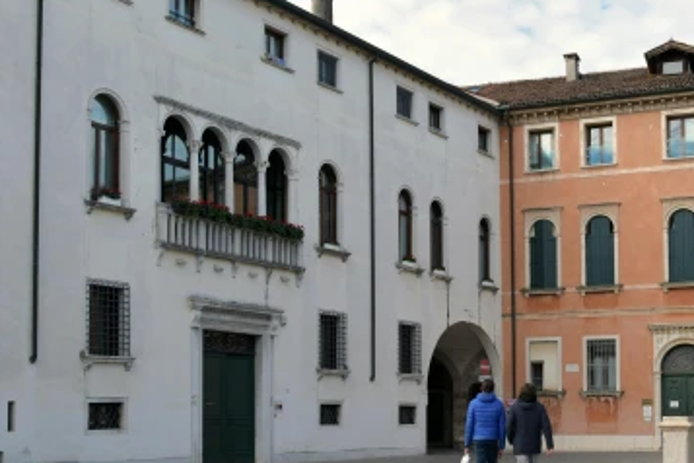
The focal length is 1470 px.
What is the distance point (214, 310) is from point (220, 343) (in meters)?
0.87

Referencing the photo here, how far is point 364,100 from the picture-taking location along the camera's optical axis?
36.8m

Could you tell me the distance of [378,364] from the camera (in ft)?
120

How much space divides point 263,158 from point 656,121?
14294 mm

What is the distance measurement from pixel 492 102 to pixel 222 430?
17.4 metres

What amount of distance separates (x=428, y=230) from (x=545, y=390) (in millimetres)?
6776

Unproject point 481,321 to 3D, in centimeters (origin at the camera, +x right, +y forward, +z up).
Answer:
(386, 4232, -260)

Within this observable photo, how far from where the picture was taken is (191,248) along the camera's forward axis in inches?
1178

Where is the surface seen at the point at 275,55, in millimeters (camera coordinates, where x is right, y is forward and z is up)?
(-1638, 33815, 4025)

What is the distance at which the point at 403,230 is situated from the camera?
38.6m

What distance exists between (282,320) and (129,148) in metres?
6.31

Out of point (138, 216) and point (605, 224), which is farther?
point (605, 224)

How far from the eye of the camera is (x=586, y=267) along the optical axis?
42.7 metres

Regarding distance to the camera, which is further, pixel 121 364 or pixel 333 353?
pixel 333 353

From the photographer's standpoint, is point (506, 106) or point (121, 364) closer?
point (121, 364)

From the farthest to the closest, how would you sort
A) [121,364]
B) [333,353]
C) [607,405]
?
[607,405] > [333,353] > [121,364]

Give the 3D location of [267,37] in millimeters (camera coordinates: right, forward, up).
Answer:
(-1798, 33468, 4380)

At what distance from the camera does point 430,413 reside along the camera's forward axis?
44321mm

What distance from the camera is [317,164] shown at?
3453 centimetres

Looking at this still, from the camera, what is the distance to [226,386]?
103ft

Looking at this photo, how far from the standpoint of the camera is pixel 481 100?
4307cm

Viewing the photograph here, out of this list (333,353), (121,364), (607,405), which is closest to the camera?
(121,364)

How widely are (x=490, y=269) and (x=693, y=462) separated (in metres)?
24.1
